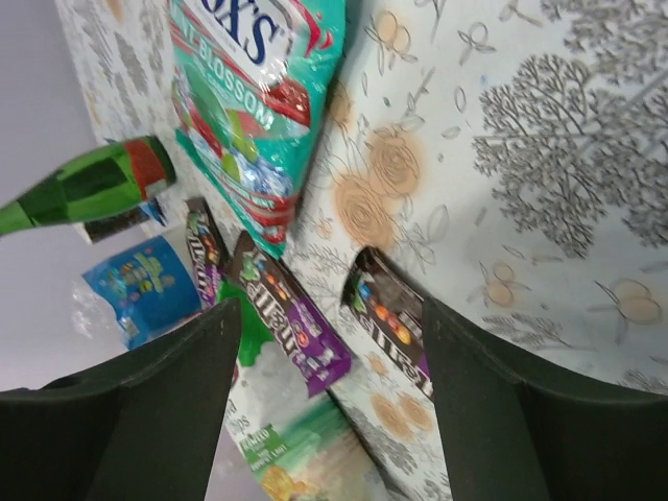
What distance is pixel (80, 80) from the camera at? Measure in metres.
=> 0.624 m
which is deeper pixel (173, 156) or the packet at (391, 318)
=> pixel (173, 156)
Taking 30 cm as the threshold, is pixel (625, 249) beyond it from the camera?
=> nope
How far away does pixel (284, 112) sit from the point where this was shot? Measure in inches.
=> 7.1 in
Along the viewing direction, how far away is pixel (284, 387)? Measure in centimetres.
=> 36.8 cm
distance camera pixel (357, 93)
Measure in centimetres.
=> 16.8 cm
